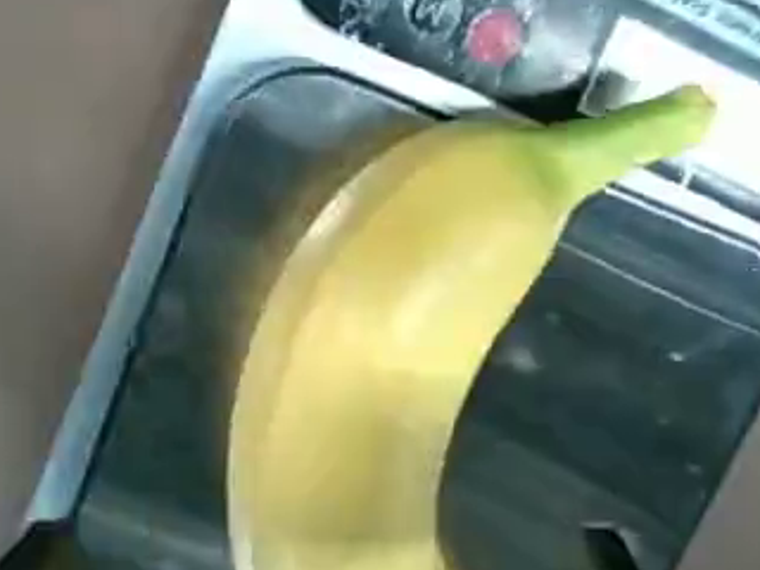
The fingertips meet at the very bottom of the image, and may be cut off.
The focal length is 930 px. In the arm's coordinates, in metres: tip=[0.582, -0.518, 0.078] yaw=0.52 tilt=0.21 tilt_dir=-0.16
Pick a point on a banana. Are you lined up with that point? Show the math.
Banana: at (381, 450)
Where the gripper would land: (326, 505)
Gap right in the image ≈ 0.011 m
Gap up in the image ≈ 0.009 m
Image right, in the arm's axes = (cos(yaw), sin(yaw)) = (cos(0.52), sin(0.52)) = (0.868, 0.497)
Image up, in the arm's axes = (-sin(yaw), cos(yaw)) = (-0.497, 0.868)
Move = gap right * image right + gap up * image up = 0.011 * (0.868, 0.497) + 0.009 * (-0.497, 0.868) = (0.005, 0.013) m
Target = tip + move = (0.582, -0.518) + (0.005, 0.013) = (0.587, -0.505) m
Length of the move = sqrt(0.005^2 + 0.013^2) = 0.014 m
Lined up (within 0.02 m)? 0.014 < 0.02, so yes
